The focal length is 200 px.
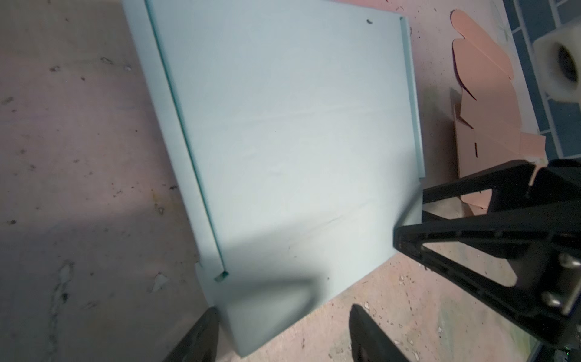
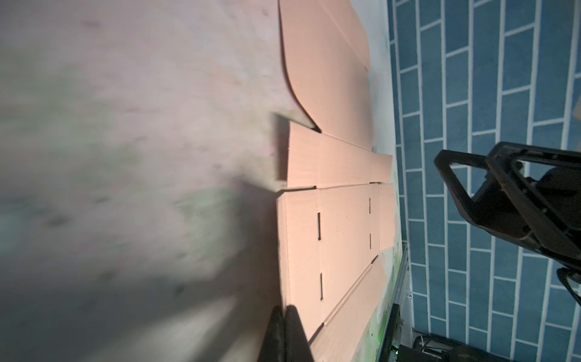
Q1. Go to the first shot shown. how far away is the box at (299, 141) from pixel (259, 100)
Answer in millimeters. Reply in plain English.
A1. The distance separating pixel (259, 100) and the box at (299, 141) is roughly 25 millimeters.

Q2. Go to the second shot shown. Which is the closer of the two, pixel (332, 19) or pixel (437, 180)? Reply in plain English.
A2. Out of pixel (332, 19) and pixel (437, 180), closest to the camera is pixel (332, 19).

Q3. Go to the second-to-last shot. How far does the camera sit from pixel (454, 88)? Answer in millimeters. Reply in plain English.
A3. Seen from the camera, pixel (454, 88) lies at a depth of 274 millimeters.

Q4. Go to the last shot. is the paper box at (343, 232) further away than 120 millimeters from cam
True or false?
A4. True

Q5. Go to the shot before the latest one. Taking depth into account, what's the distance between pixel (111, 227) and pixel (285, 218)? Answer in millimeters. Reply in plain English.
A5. The real-world distance between pixel (111, 227) and pixel (285, 218) is approximately 85 millimeters.

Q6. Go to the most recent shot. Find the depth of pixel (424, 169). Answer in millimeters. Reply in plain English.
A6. The camera sees pixel (424, 169) at a depth of 504 millimeters.

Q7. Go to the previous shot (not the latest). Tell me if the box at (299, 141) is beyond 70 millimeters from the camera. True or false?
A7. True

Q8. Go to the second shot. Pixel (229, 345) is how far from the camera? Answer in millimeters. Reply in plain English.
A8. The z-distance from the camera to pixel (229, 345) is 93 millimeters.

